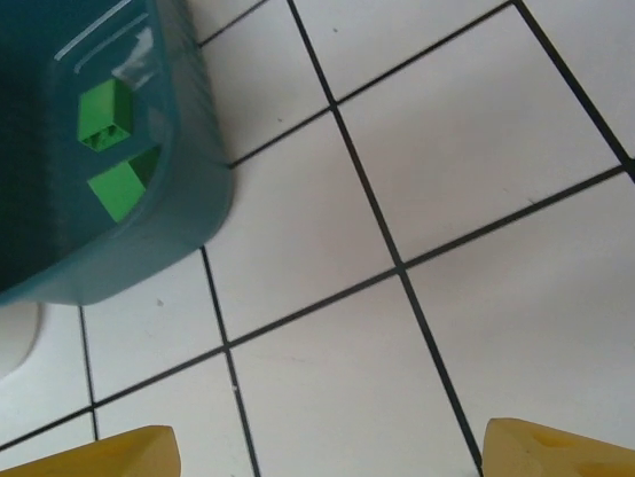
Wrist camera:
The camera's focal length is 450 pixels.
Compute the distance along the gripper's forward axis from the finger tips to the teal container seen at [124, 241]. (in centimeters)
approximately 12.1 cm
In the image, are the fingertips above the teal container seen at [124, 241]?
no
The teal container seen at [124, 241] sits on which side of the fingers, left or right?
left
